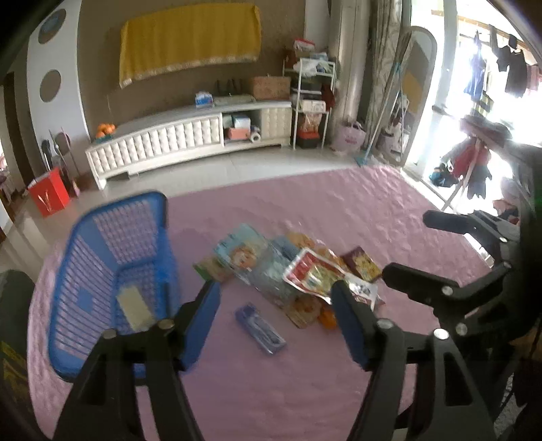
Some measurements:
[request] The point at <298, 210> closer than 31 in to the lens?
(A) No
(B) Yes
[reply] B
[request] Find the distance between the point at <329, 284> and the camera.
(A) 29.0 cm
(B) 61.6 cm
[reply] A
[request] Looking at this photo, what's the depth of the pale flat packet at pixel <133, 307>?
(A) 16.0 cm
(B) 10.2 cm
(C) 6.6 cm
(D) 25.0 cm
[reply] D
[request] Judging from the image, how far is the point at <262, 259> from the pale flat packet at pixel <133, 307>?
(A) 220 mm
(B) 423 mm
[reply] A
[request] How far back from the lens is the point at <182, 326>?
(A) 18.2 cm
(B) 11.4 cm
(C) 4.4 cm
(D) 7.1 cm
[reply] D
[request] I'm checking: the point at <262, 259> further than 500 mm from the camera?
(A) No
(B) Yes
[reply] A
